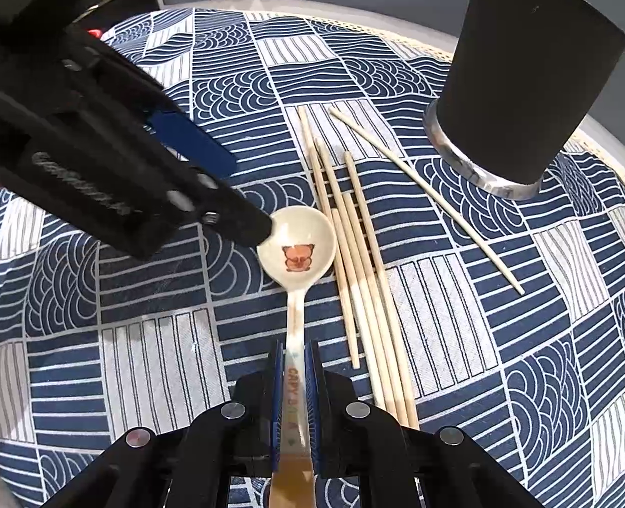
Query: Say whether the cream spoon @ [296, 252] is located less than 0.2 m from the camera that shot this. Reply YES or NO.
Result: YES
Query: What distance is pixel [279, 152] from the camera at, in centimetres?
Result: 20.4 cm
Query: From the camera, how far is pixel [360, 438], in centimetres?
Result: 6.9 cm
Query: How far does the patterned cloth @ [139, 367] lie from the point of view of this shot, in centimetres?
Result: 13.9 cm
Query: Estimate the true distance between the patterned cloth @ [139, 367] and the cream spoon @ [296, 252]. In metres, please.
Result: 0.106 m
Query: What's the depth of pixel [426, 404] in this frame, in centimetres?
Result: 13.5 cm
